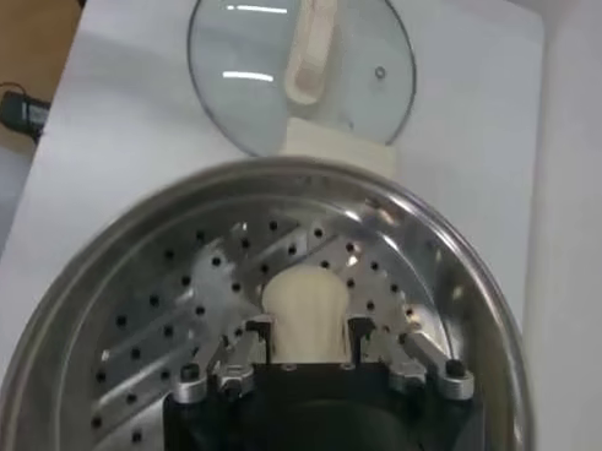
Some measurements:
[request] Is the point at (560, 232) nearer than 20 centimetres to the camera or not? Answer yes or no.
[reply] no
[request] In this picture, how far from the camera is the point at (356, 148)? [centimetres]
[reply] 27.0 centimetres
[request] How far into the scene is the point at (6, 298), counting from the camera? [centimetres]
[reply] 38.6 centimetres
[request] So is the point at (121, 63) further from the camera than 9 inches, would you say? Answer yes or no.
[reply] yes
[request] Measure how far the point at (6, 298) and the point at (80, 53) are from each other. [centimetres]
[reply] 27.4 centimetres
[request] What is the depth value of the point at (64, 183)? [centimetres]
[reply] 41.6 centimetres
